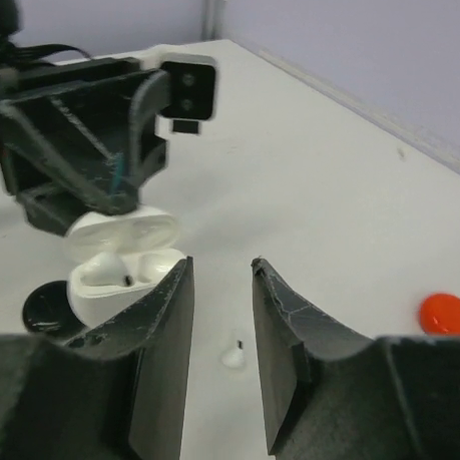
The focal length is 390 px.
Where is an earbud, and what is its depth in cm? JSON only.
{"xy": [104, 270], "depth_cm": 14.5}
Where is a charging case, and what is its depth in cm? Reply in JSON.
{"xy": [142, 235], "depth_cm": 16.0}
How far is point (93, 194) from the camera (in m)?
0.156
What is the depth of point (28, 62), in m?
0.232
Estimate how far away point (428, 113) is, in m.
0.534
